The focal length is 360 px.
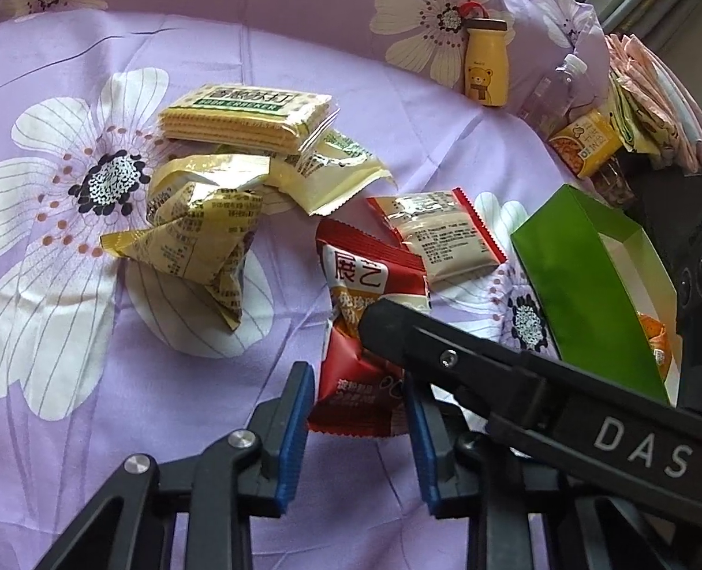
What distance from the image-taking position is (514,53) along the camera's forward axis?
43.4cm

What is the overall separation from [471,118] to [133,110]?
369 mm

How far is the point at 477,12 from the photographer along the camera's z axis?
380mm

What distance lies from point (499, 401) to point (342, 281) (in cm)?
7.6

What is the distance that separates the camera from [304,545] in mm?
113

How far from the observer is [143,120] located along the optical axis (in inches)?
7.45

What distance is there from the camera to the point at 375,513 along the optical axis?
0.426ft

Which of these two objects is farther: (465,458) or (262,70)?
(262,70)

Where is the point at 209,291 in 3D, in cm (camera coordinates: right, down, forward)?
(-6.1, 0.3, 14.5)

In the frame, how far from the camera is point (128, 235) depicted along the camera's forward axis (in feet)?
0.476

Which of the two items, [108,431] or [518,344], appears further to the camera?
[518,344]

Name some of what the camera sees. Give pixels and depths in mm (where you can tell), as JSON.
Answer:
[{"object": "cracker pack", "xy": [246, 117], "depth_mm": 172}, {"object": "clear bottle", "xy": [552, 92]}, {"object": "red-edged beige packet", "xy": [443, 241], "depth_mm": 225}, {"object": "green open box", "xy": [586, 288], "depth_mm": 211}, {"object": "purple flowered cloth", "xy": [45, 427]}, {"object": "yellow bear bottle", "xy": [484, 64], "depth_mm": 412}]

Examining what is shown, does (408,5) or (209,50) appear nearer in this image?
(209,50)

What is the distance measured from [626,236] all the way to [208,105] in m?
0.436

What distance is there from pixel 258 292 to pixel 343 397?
0.261 ft

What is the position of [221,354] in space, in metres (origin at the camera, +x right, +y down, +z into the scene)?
(-0.057, 0.030, 0.145)

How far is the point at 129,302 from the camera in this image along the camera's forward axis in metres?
0.137

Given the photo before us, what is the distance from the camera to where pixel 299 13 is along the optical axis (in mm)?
349
